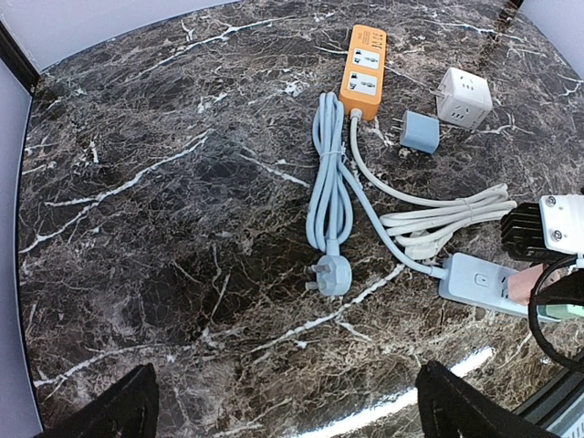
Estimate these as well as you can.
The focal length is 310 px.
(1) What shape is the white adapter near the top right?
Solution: Roughly a cube
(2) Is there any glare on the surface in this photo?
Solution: Yes, a bright streak of reflected light shows near the bottom of the surface.
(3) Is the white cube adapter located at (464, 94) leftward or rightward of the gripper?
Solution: Easy: right.
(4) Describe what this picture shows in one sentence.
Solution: Power strips with bundled cords and a couple of small adapters lie on a dark marble-patterned surface, with parts of a robot or gripper at the edges.
